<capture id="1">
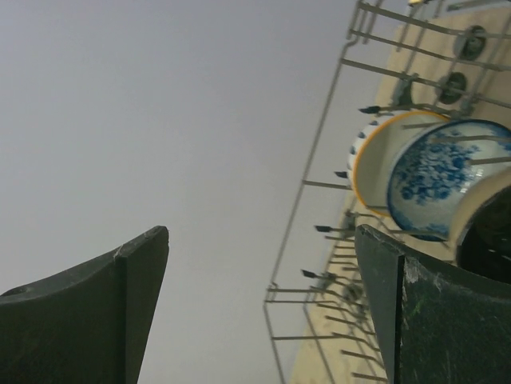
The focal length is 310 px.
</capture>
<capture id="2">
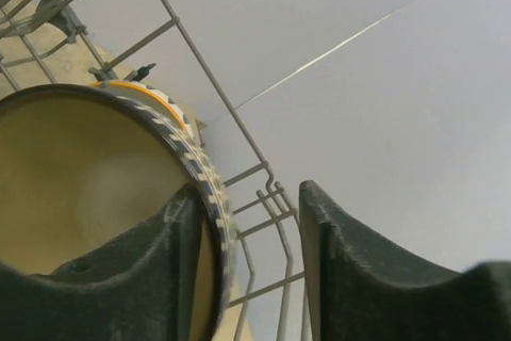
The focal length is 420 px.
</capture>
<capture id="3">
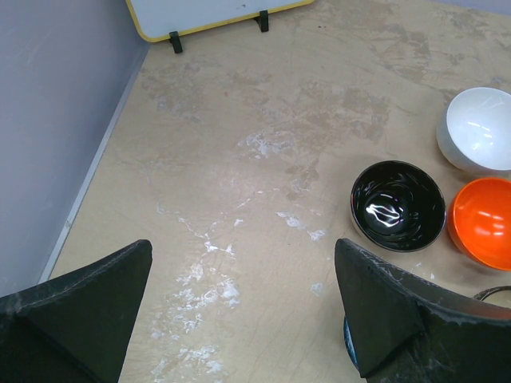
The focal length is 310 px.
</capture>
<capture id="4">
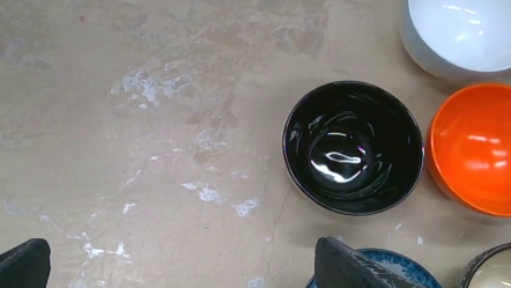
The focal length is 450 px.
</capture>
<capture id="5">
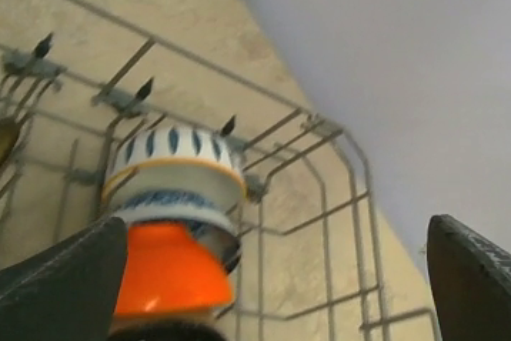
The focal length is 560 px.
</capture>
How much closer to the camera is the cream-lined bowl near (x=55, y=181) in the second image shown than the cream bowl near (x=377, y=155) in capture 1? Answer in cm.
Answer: 16.1
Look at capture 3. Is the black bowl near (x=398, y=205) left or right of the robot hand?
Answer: right
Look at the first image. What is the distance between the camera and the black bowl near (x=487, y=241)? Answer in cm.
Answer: 24.3
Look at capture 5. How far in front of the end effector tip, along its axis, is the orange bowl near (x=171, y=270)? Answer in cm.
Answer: 9.9
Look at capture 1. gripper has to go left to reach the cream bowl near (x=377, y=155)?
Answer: no
